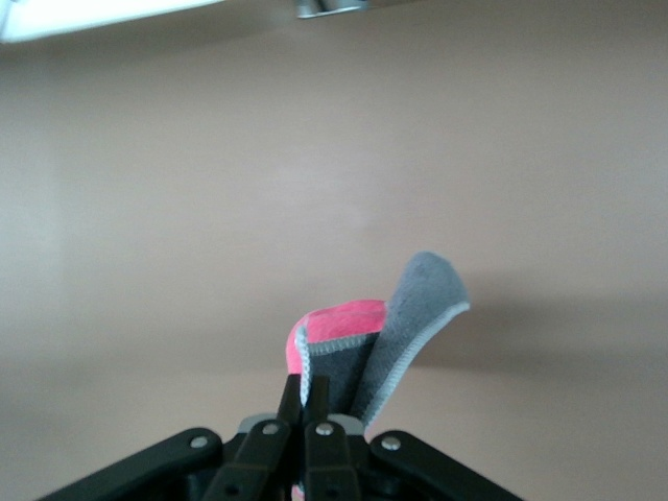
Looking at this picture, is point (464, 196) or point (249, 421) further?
point (464, 196)

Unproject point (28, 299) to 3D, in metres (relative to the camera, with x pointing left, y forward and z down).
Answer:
(0.472, 0.612, 0.072)

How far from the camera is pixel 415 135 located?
47.5 centimetres

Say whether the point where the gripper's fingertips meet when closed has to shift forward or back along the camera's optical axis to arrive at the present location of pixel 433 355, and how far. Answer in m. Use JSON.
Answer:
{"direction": "forward", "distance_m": 0.313}

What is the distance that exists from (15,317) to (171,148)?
1.219ft

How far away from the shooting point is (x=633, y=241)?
0.43 metres

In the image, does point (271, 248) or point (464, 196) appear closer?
point (464, 196)

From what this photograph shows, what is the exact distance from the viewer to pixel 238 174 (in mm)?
528

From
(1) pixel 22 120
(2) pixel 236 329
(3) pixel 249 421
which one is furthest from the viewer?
(1) pixel 22 120

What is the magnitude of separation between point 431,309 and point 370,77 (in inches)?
14.95

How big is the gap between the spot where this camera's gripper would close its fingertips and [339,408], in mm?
20

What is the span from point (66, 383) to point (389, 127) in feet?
1.95

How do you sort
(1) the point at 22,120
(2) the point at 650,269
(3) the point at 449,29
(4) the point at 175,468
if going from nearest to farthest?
(4) the point at 175,468 → (2) the point at 650,269 → (3) the point at 449,29 → (1) the point at 22,120

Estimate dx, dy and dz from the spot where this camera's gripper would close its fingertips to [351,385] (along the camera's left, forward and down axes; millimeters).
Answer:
(-17, 16, 0)

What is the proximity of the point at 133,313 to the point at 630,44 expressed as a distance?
68.9 centimetres

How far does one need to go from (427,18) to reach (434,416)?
470mm

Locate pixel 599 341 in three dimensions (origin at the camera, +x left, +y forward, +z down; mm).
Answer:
(-287, 436, 98)

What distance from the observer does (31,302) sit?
0.61 meters

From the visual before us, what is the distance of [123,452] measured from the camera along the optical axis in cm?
58.1

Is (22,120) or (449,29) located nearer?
(449,29)

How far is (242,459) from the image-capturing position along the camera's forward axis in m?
0.10

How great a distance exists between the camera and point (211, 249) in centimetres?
53.9

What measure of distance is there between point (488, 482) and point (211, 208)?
1.642 feet

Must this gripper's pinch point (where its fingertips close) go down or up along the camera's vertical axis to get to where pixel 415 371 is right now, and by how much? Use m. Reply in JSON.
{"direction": "down", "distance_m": 0.082}

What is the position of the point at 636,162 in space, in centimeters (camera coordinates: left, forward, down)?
(-31.8, 42.5, -9.5)

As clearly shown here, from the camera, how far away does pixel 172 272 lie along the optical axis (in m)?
0.55

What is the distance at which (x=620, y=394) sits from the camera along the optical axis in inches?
17.04
